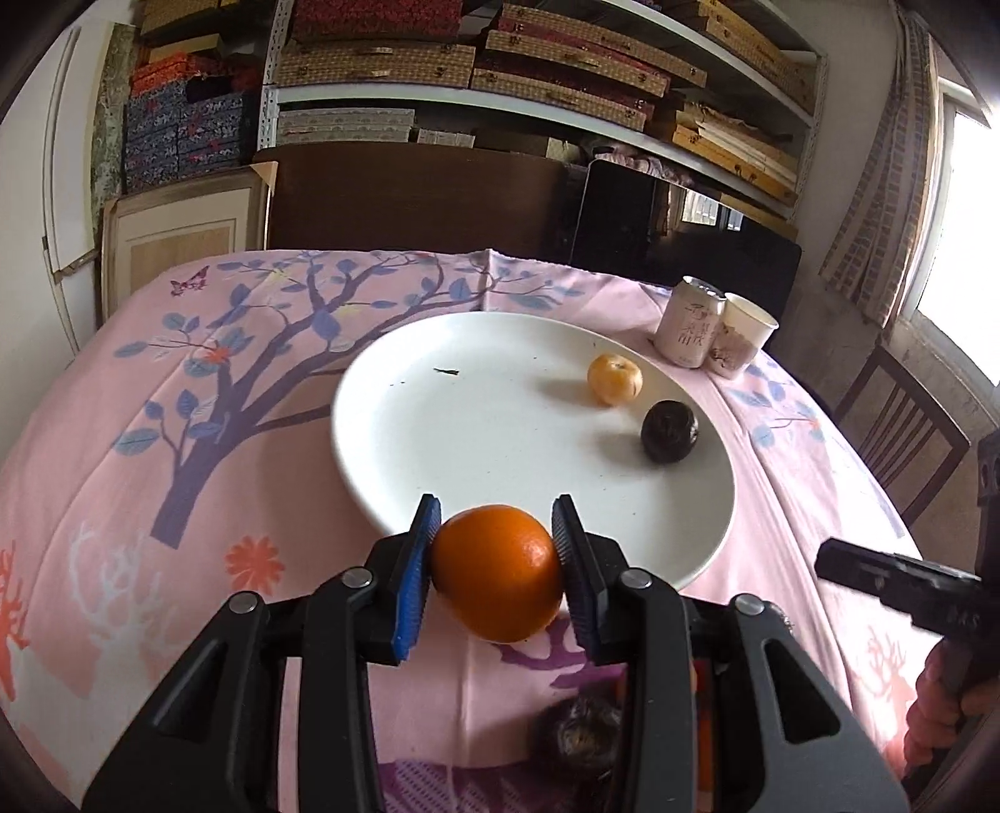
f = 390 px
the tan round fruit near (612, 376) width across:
42 mm
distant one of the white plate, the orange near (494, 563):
The white plate
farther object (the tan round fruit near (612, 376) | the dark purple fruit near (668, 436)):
The tan round fruit
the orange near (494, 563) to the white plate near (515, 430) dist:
166 mm
